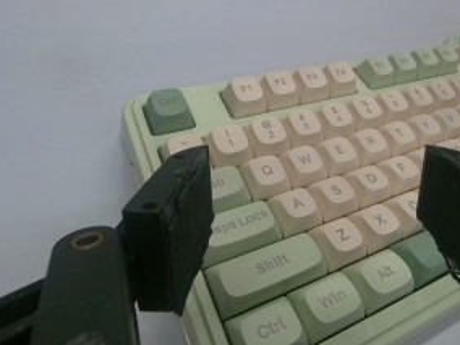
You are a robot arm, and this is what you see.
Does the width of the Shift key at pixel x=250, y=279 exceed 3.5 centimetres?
No
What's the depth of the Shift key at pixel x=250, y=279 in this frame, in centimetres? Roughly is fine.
Estimated at 12 centimetres.
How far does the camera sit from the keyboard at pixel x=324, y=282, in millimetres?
Around 121 millimetres.
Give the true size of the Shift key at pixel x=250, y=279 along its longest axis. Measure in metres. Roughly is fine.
I make the Shift key at pixel x=250, y=279 about 0.04 metres.
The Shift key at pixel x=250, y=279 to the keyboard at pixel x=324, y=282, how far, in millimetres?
I'd say 26 millimetres.
